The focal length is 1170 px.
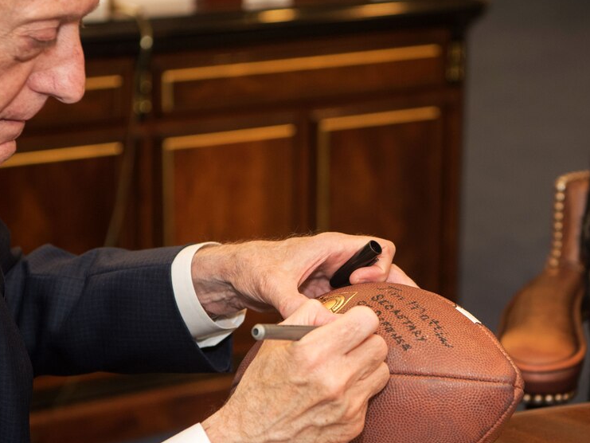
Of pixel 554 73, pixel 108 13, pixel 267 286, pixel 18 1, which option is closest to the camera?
pixel 18 1

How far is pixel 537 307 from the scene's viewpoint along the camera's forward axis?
211cm

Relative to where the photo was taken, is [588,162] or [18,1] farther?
[588,162]

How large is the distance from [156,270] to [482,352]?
0.53m

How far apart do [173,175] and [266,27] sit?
47cm

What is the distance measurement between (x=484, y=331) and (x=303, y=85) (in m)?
1.98

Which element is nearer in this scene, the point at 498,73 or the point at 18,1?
the point at 18,1

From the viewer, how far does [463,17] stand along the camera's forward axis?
3375mm

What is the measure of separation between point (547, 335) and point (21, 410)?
95 centimetres

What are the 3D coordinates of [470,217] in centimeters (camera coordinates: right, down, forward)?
(71, -1, 471)

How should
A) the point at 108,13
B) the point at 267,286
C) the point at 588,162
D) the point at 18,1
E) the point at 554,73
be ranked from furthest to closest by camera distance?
the point at 554,73, the point at 588,162, the point at 108,13, the point at 267,286, the point at 18,1

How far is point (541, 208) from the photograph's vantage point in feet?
15.6

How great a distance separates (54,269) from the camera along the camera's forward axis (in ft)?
5.63

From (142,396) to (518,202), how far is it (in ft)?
7.13

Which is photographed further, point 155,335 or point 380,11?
point 380,11

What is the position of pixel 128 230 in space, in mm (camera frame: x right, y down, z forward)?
(-452, 25, 3179)

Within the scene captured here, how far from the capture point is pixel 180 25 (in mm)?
3056

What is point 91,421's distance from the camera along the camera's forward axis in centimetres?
314

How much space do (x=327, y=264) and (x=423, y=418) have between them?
0.31 metres

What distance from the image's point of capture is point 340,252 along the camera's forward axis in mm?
1499

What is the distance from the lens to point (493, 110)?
5901 mm

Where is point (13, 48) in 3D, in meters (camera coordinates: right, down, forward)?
(-0.30, -0.18, 1.24)

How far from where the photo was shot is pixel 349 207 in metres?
3.45
